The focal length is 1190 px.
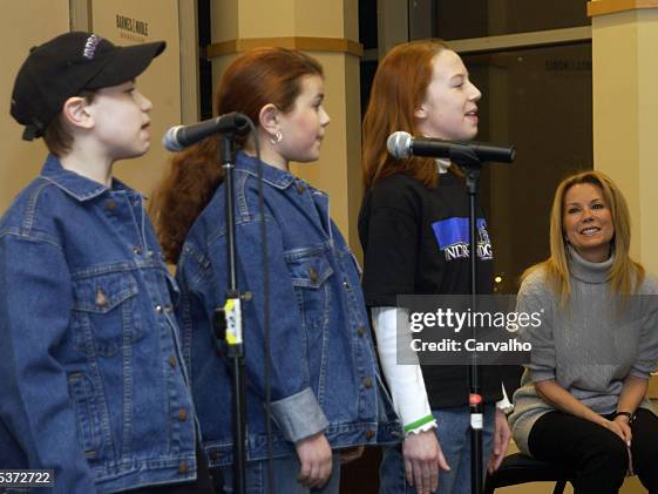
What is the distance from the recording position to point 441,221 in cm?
241

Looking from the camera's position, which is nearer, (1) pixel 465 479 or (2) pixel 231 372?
(2) pixel 231 372

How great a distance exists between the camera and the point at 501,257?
20.4 feet

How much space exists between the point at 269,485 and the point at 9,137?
5.91 feet

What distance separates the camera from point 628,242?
369 centimetres

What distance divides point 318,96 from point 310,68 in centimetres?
6

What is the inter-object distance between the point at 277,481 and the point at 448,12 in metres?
4.61

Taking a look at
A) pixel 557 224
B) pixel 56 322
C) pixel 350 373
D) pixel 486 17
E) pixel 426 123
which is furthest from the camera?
pixel 486 17

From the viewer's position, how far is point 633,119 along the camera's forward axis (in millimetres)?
4337

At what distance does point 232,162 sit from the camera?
6.38 feet

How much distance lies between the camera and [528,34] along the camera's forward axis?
607cm

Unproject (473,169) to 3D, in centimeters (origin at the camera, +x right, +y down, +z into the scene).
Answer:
(27, -14, 221)

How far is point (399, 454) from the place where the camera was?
7.77 feet

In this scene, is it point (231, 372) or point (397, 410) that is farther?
point (397, 410)

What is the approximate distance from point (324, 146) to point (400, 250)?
9.90 feet

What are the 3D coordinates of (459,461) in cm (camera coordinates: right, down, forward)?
(27, 44, 243)

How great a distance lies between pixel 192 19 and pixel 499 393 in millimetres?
2785

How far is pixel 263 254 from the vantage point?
2.05m

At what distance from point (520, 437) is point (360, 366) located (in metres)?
1.55

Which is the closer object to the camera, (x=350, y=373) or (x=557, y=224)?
(x=350, y=373)

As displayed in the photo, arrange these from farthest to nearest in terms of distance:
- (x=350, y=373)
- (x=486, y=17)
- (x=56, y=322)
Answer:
(x=486, y=17)
(x=350, y=373)
(x=56, y=322)

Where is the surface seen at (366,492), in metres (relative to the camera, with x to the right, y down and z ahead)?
(0.14, 0.91, 4.43)

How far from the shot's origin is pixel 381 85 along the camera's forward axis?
2.61 meters
